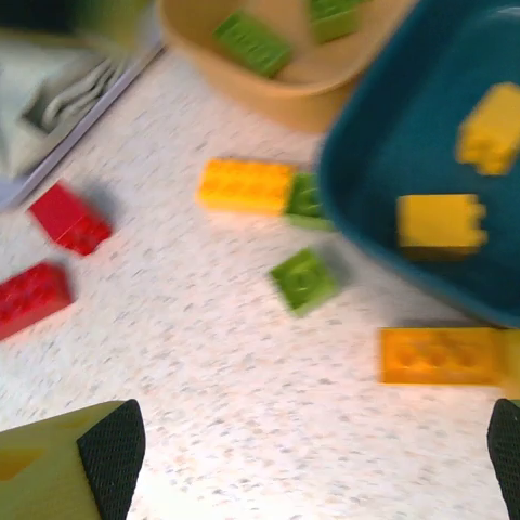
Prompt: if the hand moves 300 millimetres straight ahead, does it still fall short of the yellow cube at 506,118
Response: No

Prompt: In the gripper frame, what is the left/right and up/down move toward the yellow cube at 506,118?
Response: Move the gripper 11.5 centimetres to the right and 3.9 centimetres up.

